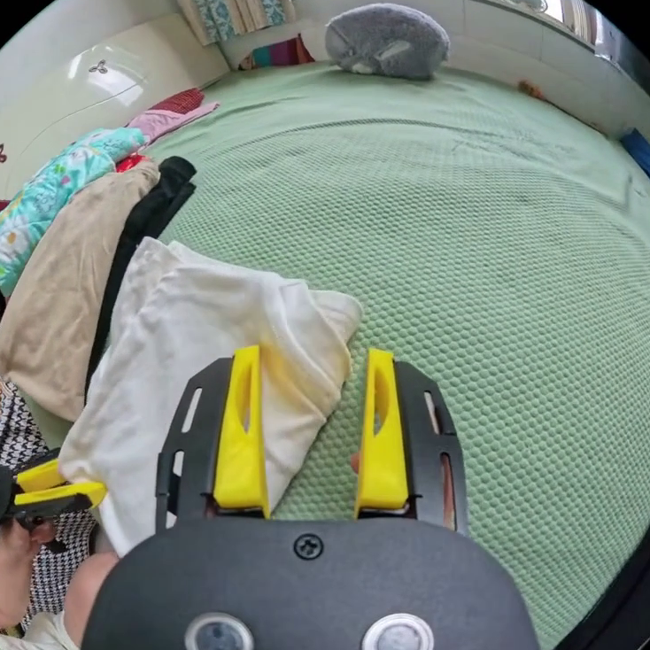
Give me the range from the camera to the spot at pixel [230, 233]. 25.3cm
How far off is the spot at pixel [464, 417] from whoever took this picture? 13.7cm
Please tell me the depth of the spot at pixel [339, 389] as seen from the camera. 15.4cm
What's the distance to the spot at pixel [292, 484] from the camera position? 14.1cm
